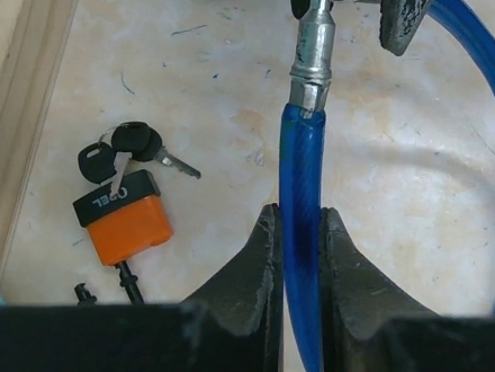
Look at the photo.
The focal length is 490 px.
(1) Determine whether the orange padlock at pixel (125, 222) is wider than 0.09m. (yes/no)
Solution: no
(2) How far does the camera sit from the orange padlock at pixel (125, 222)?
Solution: It's about 27.3cm away.
